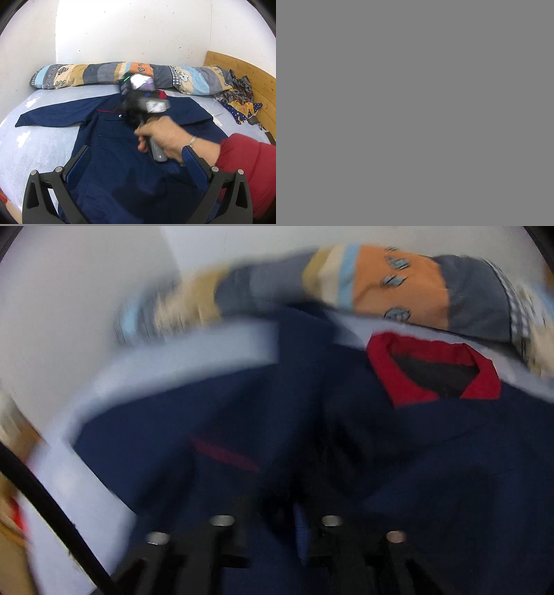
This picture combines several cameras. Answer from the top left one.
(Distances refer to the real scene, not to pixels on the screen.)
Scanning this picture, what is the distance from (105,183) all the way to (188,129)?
12.15 inches

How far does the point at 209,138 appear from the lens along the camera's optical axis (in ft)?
0.988

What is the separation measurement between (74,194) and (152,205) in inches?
6.31

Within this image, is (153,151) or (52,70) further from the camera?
(52,70)

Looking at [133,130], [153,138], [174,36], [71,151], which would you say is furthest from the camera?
[174,36]

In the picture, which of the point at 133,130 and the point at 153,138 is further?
the point at 133,130

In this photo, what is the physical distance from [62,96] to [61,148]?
423 mm

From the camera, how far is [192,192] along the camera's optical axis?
0.534 feet

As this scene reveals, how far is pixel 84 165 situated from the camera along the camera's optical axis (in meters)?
0.087

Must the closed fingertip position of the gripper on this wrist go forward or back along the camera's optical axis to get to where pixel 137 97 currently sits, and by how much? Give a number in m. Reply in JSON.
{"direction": "forward", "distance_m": 0.063}

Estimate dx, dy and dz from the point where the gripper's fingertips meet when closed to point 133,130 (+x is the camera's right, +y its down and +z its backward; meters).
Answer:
(-0.013, 0.012, -0.198)

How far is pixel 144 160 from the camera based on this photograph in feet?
0.783

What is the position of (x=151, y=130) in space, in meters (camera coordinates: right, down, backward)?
(0.027, 0.028, -0.193)

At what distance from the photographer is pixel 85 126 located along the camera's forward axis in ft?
1.029

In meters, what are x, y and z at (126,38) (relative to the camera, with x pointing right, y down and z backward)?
(-0.116, -0.798, -0.894)

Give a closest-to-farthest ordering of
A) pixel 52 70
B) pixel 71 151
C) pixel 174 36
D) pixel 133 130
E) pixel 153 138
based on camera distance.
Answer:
pixel 153 138, pixel 71 151, pixel 133 130, pixel 52 70, pixel 174 36

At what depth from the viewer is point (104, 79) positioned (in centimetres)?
63.8

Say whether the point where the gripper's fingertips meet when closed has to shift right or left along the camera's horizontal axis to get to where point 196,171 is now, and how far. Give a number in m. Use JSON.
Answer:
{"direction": "right", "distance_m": 0.051}

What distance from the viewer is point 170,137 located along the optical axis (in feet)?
0.578

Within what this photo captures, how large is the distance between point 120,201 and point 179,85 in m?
0.645

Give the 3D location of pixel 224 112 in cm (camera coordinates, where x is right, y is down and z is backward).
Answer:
(54.1, -1.9, -49.3)

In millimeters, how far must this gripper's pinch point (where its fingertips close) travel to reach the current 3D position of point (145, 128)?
74

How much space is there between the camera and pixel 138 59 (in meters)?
1.048

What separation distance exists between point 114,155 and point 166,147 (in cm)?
13.3

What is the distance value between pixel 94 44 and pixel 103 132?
3.498ft

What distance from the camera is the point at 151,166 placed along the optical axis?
226mm

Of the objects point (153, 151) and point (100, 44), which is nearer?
point (153, 151)
